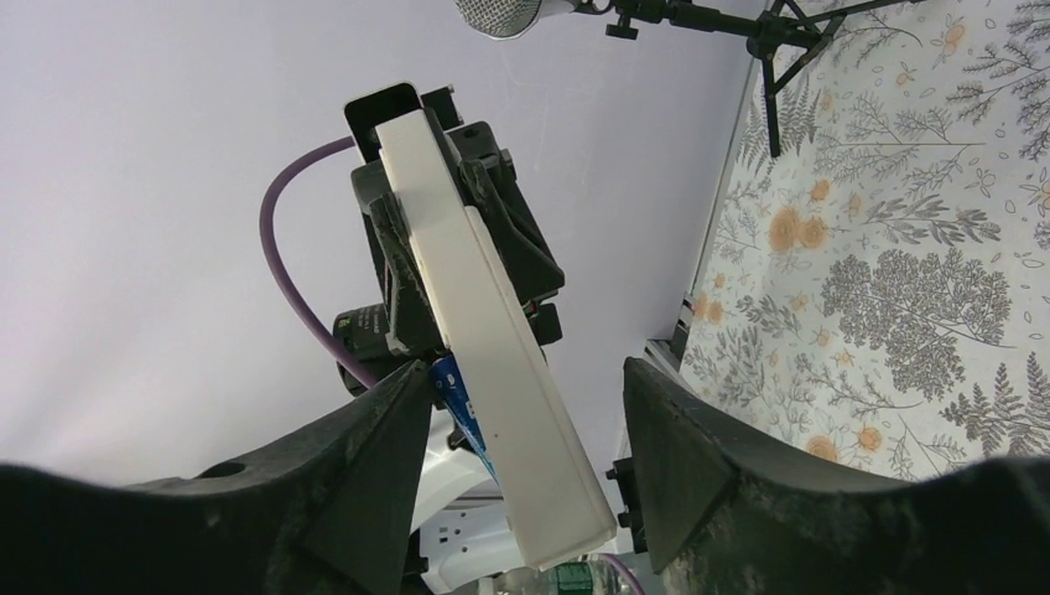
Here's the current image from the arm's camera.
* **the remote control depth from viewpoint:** 14.1 centimetres
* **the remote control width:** 2.1 centimetres
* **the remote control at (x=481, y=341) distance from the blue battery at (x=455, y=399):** 2.0 centimetres
